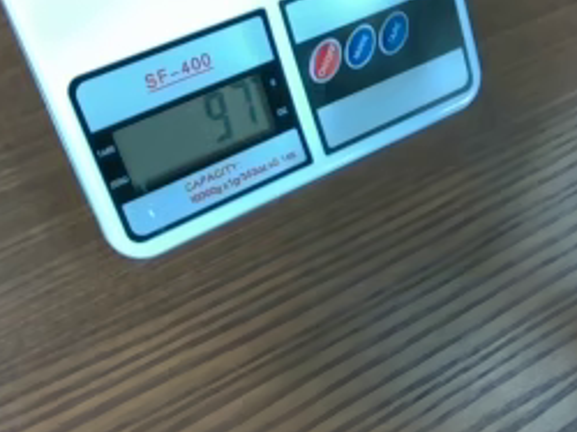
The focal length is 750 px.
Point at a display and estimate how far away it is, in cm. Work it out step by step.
Location: (181, 139)
Edge pixels: (125, 163), (266, 103)
Size in the image = √((266 − 125)² + (163 − 103)²) = 153 px
Real size ≈ 5.0 cm
Depth = focal length × real size / size in the image = 750 × 5.0 / 153 = 24.5 cm
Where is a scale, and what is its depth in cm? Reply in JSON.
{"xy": [241, 63], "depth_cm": 24.4}
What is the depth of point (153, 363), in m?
0.259
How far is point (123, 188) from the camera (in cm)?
23.4
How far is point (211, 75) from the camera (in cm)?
24.0
